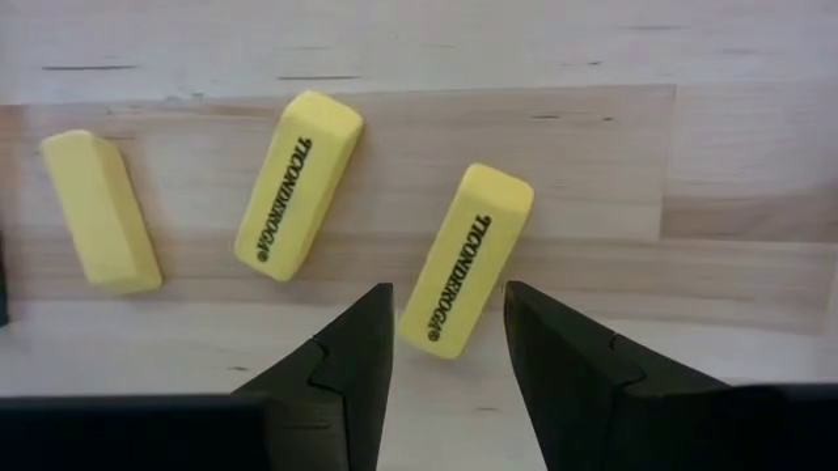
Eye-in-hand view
<question>If I nudge the yellow block at pixel x=85, y=165 closer to the yellow eraser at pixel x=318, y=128, which way does it travel in the photo, right or left?</question>
<answer>right</answer>
<question>If the arm on the image's left takes whichever of the two is further left, which does it take, the yellow block at pixel x=85, y=165 or the yellow eraser?</question>
<answer>the yellow block</answer>
